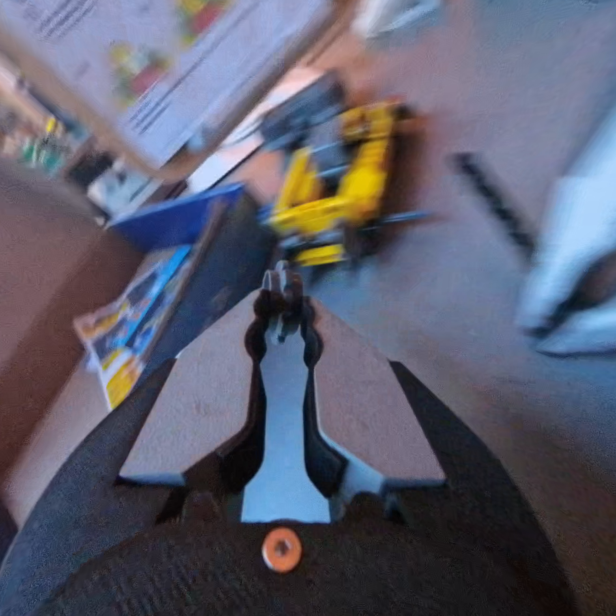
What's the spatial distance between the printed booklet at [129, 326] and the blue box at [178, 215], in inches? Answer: 4.9 in
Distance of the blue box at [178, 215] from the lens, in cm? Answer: 31.6 cm
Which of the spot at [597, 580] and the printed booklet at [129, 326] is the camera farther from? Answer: the printed booklet at [129, 326]
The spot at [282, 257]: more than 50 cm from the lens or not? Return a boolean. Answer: false
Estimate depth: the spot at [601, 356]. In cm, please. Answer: 14.1 cm
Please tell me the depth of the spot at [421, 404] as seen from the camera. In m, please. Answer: 0.081 m
